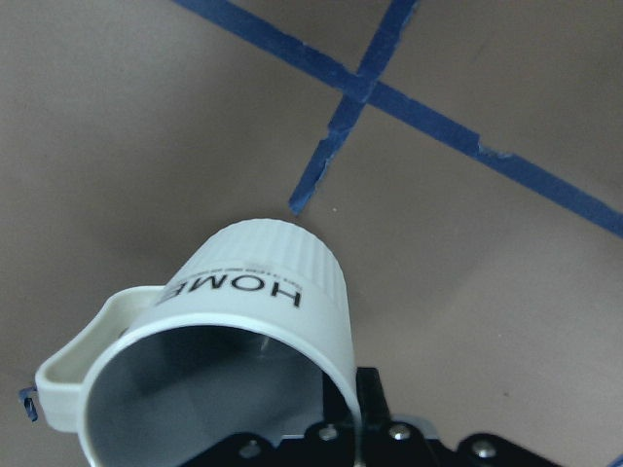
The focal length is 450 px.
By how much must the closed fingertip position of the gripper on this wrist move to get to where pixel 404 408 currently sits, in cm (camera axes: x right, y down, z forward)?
(4.1, 4.4, 10.5)

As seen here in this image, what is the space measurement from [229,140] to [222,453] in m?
0.137

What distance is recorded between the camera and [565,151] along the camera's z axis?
0.194 meters

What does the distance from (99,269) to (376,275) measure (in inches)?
5.71

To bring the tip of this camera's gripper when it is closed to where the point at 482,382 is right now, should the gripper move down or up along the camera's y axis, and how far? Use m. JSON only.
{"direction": "down", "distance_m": 0.025}

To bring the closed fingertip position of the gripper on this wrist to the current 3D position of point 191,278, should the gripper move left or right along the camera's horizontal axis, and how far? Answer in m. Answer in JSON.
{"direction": "left", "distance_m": 0.055}

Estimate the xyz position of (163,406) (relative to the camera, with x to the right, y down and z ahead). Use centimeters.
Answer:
(-6.0, 6.8, 18.1)

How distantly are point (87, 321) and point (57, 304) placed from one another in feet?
0.060

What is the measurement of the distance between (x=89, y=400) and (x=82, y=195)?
114 millimetres

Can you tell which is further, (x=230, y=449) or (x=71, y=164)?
(x=71, y=164)

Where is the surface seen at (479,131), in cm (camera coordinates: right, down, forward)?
(7.1, -4.4, 19.3)

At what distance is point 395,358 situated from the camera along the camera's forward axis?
250 millimetres

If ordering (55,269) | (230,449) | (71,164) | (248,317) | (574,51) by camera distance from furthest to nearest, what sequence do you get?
(55,269)
(71,164)
(574,51)
(248,317)
(230,449)

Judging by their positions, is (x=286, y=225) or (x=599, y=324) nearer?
(x=286, y=225)

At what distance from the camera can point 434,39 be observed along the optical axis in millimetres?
179

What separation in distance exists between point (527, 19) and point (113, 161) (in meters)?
0.187

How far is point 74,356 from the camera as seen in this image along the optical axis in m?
0.159

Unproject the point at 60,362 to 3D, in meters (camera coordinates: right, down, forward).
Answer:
(-0.088, 0.044, 0.156)

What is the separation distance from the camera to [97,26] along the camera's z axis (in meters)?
0.186

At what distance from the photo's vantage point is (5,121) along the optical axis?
20.7 centimetres

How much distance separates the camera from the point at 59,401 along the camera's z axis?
0.150 metres

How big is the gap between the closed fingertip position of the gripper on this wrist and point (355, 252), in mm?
80

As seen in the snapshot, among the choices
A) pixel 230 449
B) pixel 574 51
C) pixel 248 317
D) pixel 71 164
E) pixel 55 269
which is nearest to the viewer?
pixel 230 449

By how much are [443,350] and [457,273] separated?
0.048 metres

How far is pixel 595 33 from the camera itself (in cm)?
17.4

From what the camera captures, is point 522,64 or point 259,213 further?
point 259,213

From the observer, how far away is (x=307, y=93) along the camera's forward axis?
19.2 centimetres
